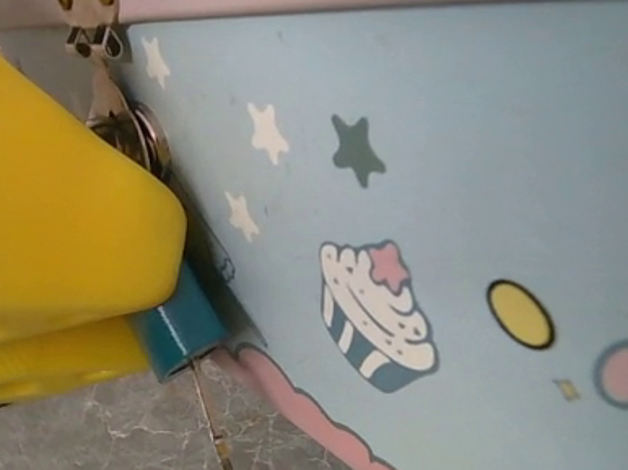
How far is the spot at (462, 435) from me, looking through this camera?
[A] 30 cm [B] 7 cm [C] 64 cm [D] 14 cm
Answer: B
How far is the spot at (425, 165) from me, looking through this camera?
[A] 12 cm [B] 8 cm [C] 18 cm [D] 6 cm
Answer: D
How far is the spot at (189, 25) from me, looking through this camera?
[A] 14 cm [B] 7 cm
Answer: B
How far is the spot at (355, 173) from me, looking through this camera?
[A] 2 cm [B] 1 cm [C] 6 cm [D] 3 cm
Answer: C
How far is the spot at (466, 204) from me, looking through this camera?
[A] 6 cm [B] 3 cm [C] 9 cm
Answer: A
How far is the spot at (213, 204) from me, looking through this camera?
[A] 9 cm [B] 5 cm
Answer: A
Q: distance between the spot at (213, 204) and the spot at (56, 230)?
[A] 2 cm [B] 12 cm [C] 4 cm [D] 7 cm
Answer: A
Is it more than 10 cm from the camera to the spot at (56, 230)?
[A] Yes [B] No
Answer: B
